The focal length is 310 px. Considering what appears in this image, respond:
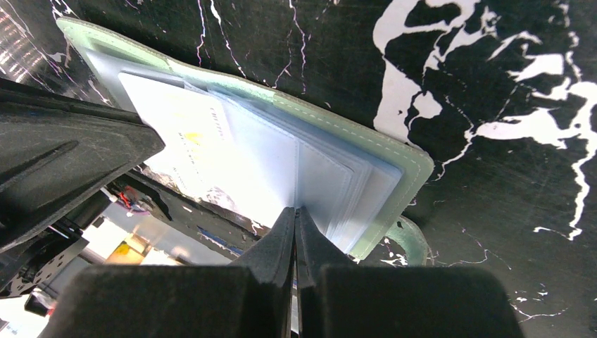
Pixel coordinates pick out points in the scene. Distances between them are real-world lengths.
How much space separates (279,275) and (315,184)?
0.191 feet

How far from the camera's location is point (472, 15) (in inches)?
2.41

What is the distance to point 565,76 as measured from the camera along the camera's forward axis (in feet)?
0.202

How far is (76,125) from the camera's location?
12.9 cm

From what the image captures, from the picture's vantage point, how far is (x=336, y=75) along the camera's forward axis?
0.089 meters

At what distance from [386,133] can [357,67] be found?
2.4 cm

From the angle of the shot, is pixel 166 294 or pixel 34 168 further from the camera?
pixel 34 168

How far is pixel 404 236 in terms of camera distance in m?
0.136

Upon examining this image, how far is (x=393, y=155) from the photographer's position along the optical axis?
9.8cm

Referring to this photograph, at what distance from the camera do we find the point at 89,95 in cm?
19.6

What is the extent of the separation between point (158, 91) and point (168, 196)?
0.208 metres

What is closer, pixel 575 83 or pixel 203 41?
pixel 575 83

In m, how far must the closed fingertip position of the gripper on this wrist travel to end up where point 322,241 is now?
0.052

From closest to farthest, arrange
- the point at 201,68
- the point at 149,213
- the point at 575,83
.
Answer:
the point at 575,83
the point at 201,68
the point at 149,213

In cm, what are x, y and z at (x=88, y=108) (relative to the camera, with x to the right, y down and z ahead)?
(-9.6, -2.9, 13.8)

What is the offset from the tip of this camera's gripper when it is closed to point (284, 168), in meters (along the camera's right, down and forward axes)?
(-0.004, -0.020, -0.024)

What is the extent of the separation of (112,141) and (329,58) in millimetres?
113

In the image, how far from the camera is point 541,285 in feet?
0.394

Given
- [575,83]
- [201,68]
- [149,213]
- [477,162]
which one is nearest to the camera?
[575,83]

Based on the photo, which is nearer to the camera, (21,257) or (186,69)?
(186,69)

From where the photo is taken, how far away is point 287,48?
9.0 cm

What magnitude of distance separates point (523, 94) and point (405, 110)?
0.028 m

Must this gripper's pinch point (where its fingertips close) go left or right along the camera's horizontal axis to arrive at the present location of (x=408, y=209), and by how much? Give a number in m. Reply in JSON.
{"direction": "right", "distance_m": 0.046}

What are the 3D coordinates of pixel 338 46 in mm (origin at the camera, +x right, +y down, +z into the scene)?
(11, -34, 81)

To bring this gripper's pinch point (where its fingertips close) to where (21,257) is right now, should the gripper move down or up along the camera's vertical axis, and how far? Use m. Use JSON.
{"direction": "down", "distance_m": 0.061}

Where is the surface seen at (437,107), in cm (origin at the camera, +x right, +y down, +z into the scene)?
(3.7, -1.7, 8.1)

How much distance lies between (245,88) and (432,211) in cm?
8.4
